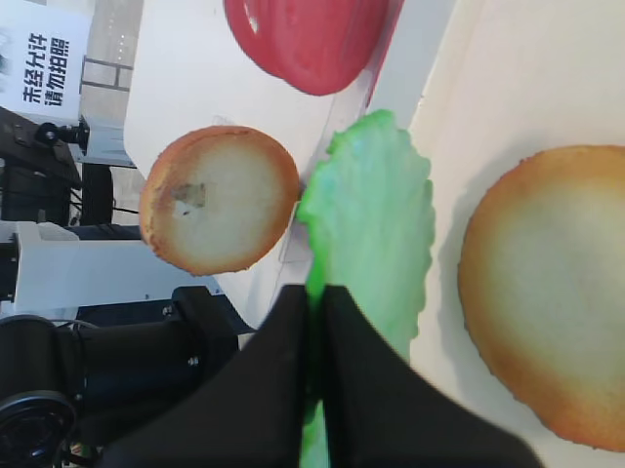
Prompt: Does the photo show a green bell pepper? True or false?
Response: false

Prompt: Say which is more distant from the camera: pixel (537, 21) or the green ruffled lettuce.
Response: pixel (537, 21)

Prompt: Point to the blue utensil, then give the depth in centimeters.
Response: no blue utensil visible

